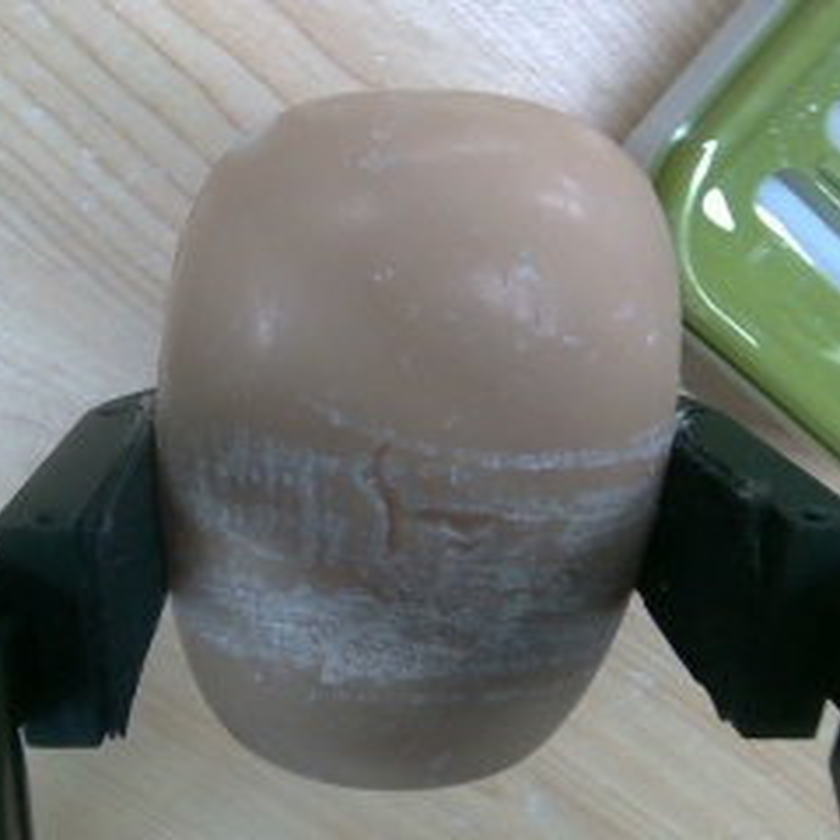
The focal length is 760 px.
Wider than 2 cm? I mean the soap bar. (yes/no)

yes

Where along the depth axis is the soap bar, counting from the camera?

6.9 cm

